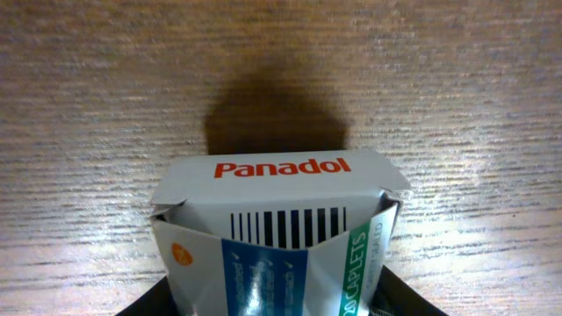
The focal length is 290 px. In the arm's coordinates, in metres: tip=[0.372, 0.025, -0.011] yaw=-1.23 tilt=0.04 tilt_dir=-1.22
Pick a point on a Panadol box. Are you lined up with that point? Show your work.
Panadol box: at (274, 220)
Where the gripper would land: (278, 251)
Gap right in the picture ≈ -0.001 m
Gap up in the picture ≈ 0.036 m
Picture right, in the arm's axes = (cos(yaw), sin(yaw)) = (cos(-1.23), sin(-1.23)) = (0.334, -0.942)
Picture up, in the arm's axes = (-sin(yaw), cos(yaw)) = (0.942, 0.334)
Move = gap right × picture right + gap up × picture up = -0.001 × (0.334, -0.942) + 0.036 × (0.942, 0.334) = (0.034, 0.013) m
Goal = tip + move = (0.372, 0.025) + (0.034, 0.013) = (0.406, 0.038) m
Distance to move = √(0.034² + 0.013²) = 0.036 m
Lined up (within 0.02 m)? 0.036 ≥ 0.02, so no
